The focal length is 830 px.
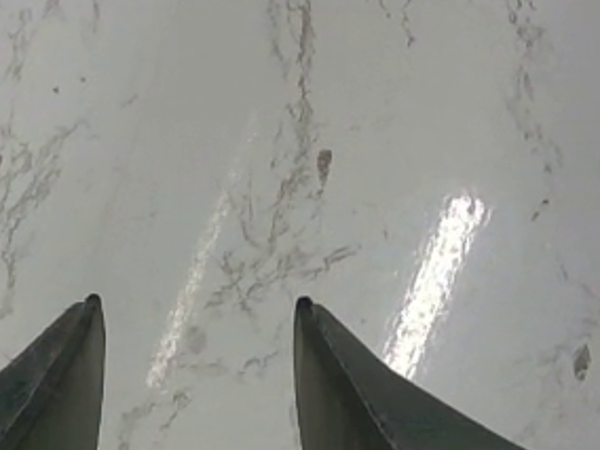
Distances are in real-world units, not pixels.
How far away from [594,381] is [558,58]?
11.4 cm

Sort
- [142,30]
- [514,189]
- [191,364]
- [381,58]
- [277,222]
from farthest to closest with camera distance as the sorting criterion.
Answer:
[142,30], [191,364], [277,222], [381,58], [514,189]

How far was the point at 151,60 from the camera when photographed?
0.418 metres

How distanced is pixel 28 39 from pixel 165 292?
0.185 m

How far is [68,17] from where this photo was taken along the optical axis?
45.4 centimetres

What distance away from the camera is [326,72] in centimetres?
36.0

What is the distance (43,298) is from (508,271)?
10.40 inches

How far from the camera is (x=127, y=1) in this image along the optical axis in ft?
1.406

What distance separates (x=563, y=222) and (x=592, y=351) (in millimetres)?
46

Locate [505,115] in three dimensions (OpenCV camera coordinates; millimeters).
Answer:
(76, -41, 316)

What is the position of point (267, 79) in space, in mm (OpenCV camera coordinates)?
(-16, -66, 377)

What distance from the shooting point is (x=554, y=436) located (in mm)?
302

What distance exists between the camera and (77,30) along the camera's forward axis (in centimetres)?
45.0

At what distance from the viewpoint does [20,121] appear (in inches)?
18.70

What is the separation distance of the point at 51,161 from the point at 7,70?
2.86 inches

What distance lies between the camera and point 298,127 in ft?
1.201

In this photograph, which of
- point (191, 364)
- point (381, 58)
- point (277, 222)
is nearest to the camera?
point (381, 58)

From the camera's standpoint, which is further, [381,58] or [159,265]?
[159,265]

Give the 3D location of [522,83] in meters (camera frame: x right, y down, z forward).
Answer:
(0.081, -0.052, 0.313)

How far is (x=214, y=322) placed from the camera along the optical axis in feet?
1.275

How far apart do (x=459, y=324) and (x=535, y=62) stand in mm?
101

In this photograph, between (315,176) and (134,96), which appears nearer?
(315,176)

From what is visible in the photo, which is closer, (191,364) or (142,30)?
(191,364)
